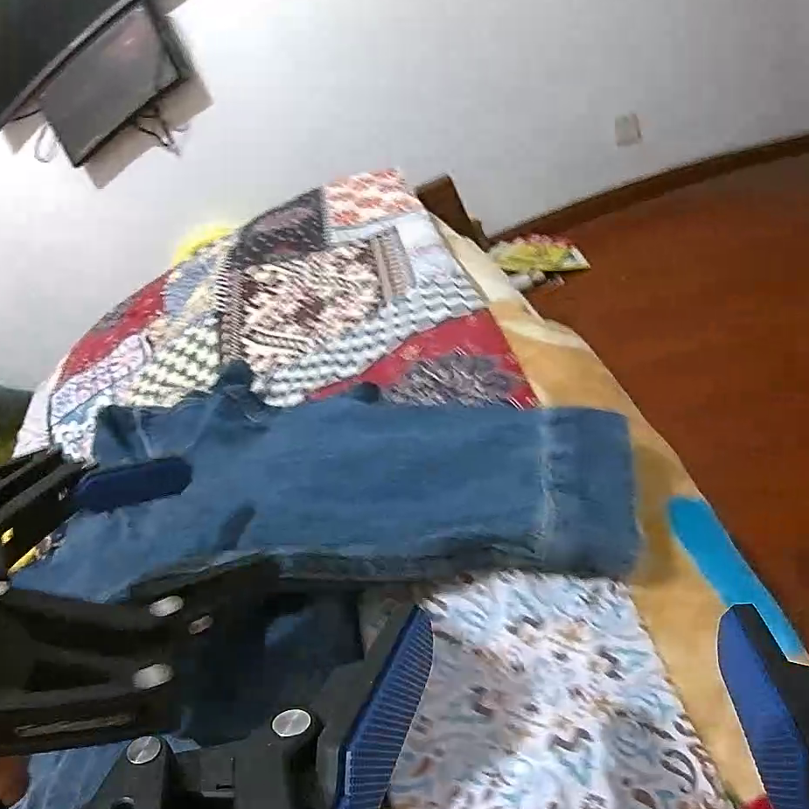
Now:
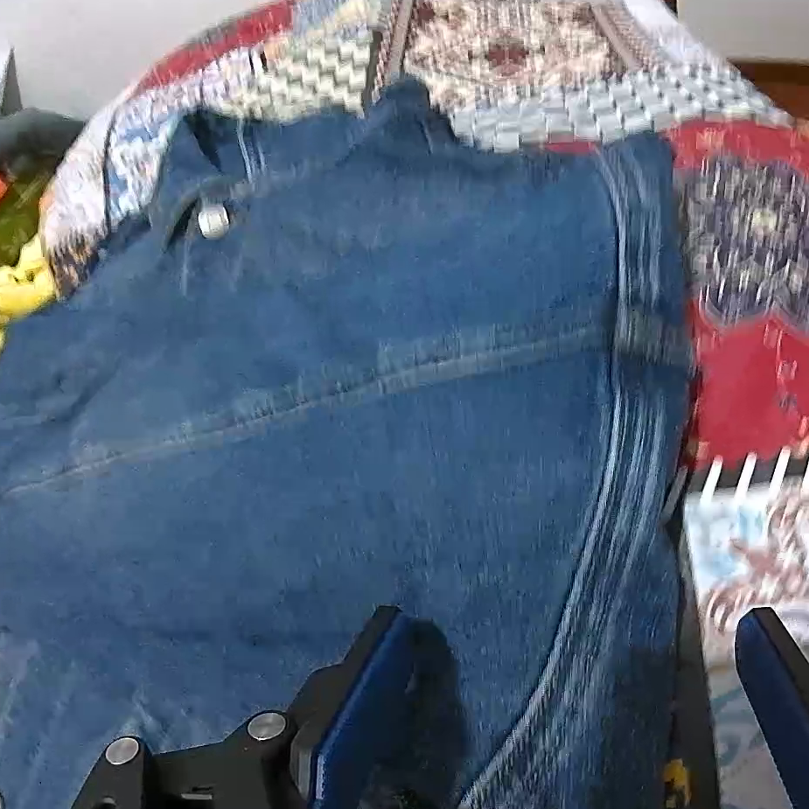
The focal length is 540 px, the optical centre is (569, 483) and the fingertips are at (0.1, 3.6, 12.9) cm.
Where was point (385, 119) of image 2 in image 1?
[217, 405]
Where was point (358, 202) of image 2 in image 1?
[212, 471]
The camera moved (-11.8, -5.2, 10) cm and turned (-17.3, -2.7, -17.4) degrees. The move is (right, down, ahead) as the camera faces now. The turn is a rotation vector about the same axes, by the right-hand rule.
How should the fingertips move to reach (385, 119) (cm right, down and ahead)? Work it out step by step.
Match in image 1: (217, 405)
Lens distortion: too large to triangulate
Depth ~ 22.2 cm
Right of the camera ~ -9.6 cm
Down from the camera ~ -18.9 cm
From the fingertips = (right, down, depth) - fingertips = (-9.6, -18.9, 22.2) - (0.1, 3.6, 12.9) = (-9.7, -22.5, 9.3) cm
Between the fingers? no
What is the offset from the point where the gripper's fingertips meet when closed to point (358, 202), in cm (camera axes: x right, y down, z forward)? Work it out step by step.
Match in image 1: (212, 471)
Lens distortion: too large to triangulate
Depth ~ 21.1 cm
Right of the camera ~ -9.7 cm
Down from the camera ~ -12.9 cm
From the fingertips = (right, down, depth) - fingertips = (-9.7, -12.9, 21.1) - (0.1, 3.6, 12.9) = (-9.8, -16.5, 8.2) cm
Between the fingers? no
